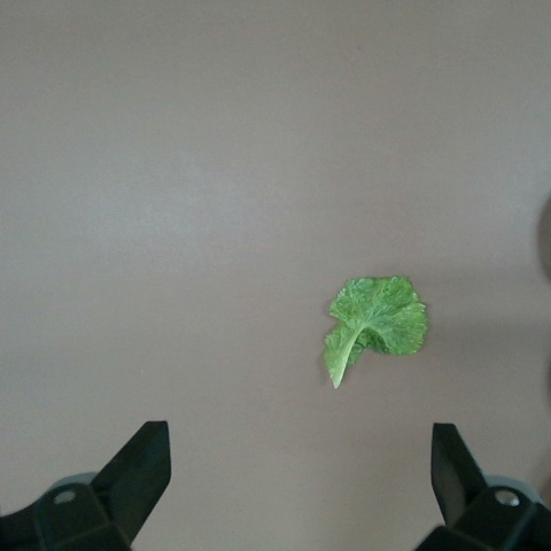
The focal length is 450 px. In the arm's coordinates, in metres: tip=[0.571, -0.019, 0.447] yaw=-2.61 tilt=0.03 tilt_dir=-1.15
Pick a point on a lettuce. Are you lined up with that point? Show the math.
Lettuce: at (379, 310)
Where the gripper would land: (320, 306)
Offset right in the image ≈ 0.079 m
Offset up in the image ≈ -0.006 m
Image right, in the arm's axes = (cos(yaw), sin(yaw)) = (cos(-2.61), sin(-2.61)) = (-0.862, -0.507)
Image up, in the arm's axes = (-sin(yaw), cos(yaw)) = (0.507, -0.862)
Move = offset right × image right + offset up × image up = 0.079 × (-0.862, -0.507) + (-0.006) × (0.507, -0.862) = (-0.071, -0.035) m
Target = tip + move = (0.571, -0.019) + (-0.071, -0.035) = (0.500, -0.054) m
Distance to move = √((-0.071)² + (-0.035)²) = 0.079 m
Lined up (within 0.02 m)? 0.079 ≥ 0.02, so no
